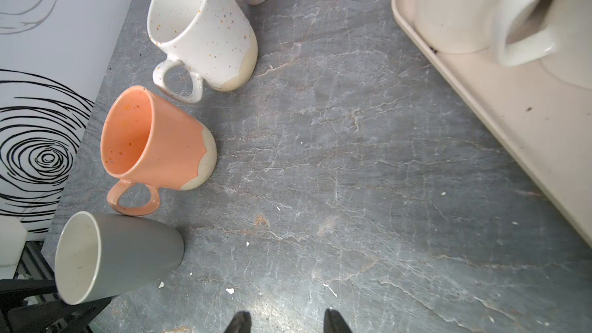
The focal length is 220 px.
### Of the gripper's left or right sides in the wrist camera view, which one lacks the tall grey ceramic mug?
right

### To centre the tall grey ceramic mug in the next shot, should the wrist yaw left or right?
left

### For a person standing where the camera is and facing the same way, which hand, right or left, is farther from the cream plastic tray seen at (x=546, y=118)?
left

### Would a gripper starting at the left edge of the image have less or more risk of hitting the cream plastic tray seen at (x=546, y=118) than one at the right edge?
less

